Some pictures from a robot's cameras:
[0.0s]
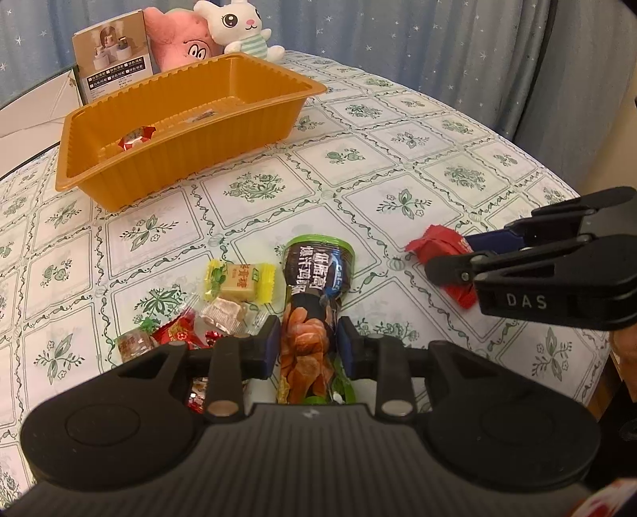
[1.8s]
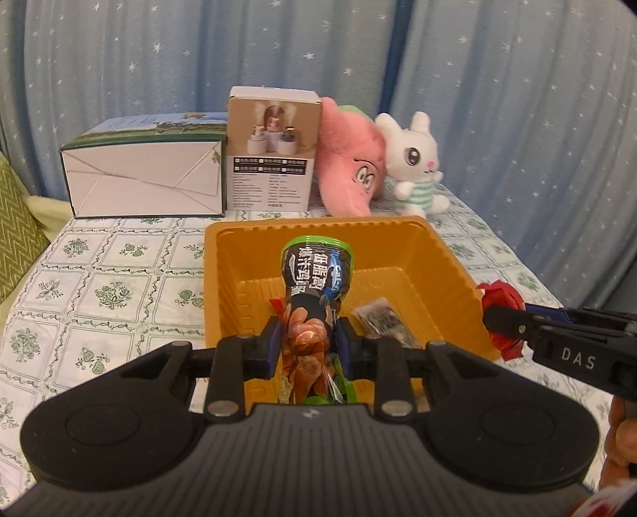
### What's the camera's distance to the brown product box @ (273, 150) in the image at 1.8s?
It's roughly 0.416 meters from the lens.

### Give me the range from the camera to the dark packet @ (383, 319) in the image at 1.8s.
Approximately 0.292 meters.

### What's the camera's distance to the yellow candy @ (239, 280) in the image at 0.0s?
0.180 meters.

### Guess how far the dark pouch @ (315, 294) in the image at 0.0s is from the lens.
Looks like 0.157 meters.

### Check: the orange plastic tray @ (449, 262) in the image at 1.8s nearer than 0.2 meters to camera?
no

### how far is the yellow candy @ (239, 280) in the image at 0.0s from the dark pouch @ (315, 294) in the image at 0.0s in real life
The distance is about 0.052 meters.

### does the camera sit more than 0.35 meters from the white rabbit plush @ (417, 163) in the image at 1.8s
yes

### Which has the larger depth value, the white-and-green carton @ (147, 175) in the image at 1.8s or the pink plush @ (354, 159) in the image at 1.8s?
The pink plush is deeper.

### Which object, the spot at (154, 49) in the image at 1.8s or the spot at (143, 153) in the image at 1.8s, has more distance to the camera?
The spot at (154, 49) in the image at 1.8s.

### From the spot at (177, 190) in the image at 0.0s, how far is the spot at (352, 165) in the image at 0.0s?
I'd say 0.170 meters.

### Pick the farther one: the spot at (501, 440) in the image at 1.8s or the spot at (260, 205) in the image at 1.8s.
The spot at (260, 205) in the image at 1.8s is the farther one.

